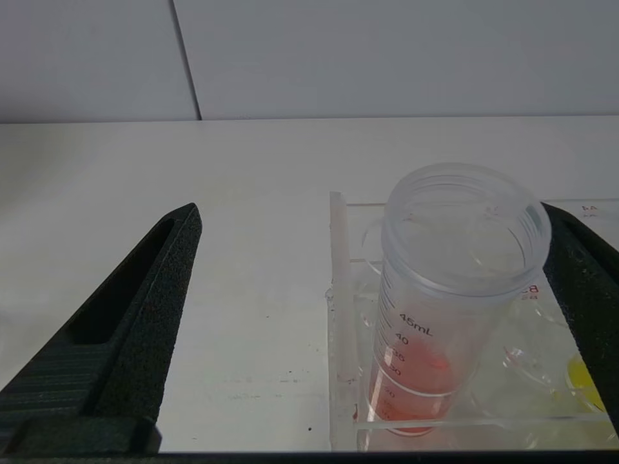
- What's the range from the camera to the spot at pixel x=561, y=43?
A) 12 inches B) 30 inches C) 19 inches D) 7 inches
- A
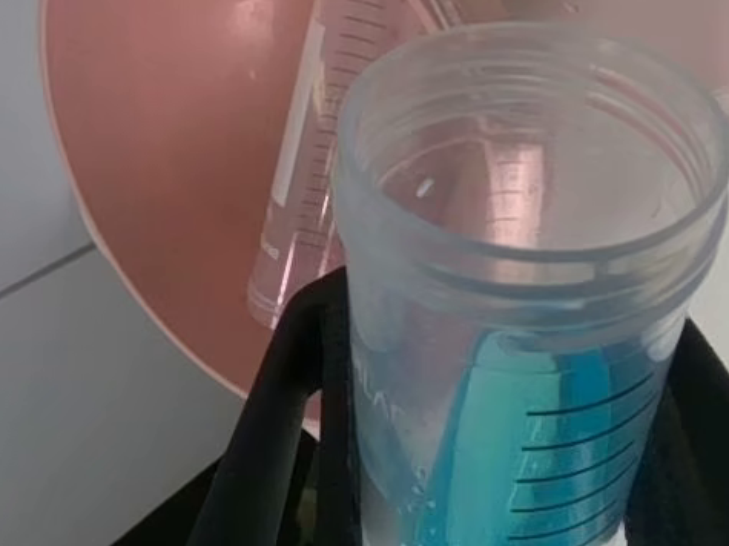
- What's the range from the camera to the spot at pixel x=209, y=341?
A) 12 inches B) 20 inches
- A
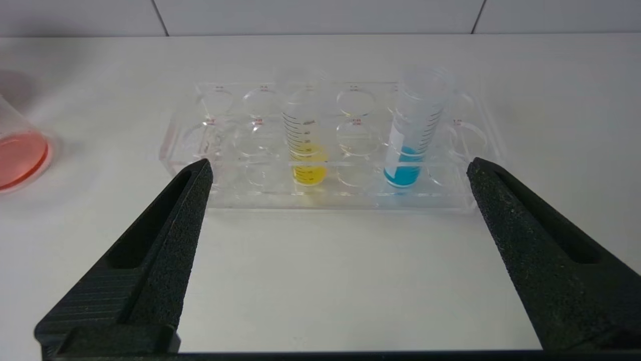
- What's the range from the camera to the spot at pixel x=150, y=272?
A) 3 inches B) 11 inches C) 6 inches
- A
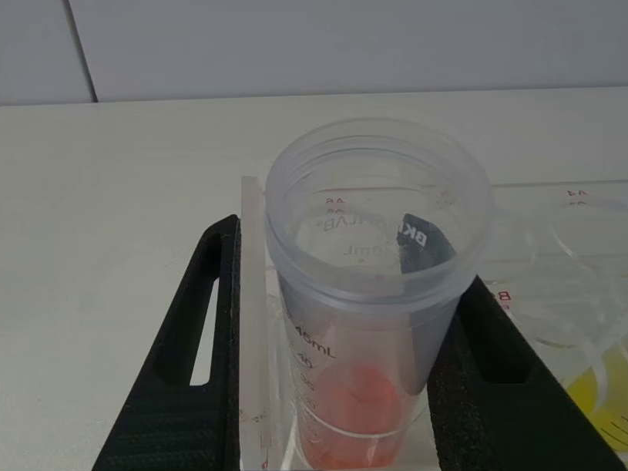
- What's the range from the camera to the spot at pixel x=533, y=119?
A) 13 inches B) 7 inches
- A
